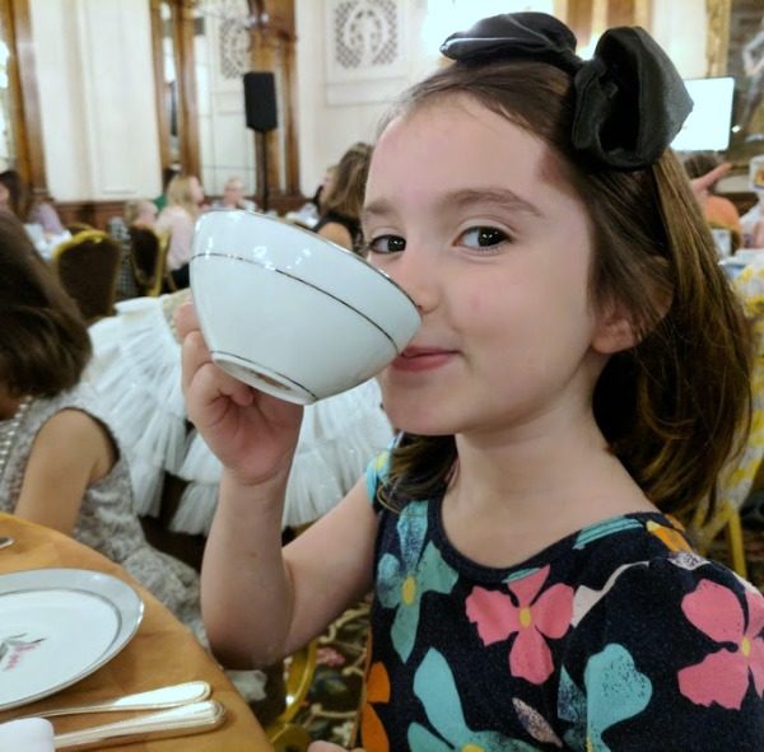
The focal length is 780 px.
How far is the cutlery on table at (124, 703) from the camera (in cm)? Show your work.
Endpoints: (42, 718), (209, 684)
Actual size ~ 13.2 cm
Size in pixels = sqrt((209 - 42)**2 + (718 - 684)**2) = 170 px
Distance = focal length * actual size / size in pixels = 780 * 13.2 / 170 = 60.6 cm
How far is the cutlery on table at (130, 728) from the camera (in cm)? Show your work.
Endpoints: (55, 746), (226, 712)
Actual size ~ 12.9 cm
Size in pixels = sqrt((226 - 55)**2 + (746 - 712)**2) = 174 px
Distance = focal length * actual size / size in pixels = 780 * 12.9 / 174 = 57.8 cm
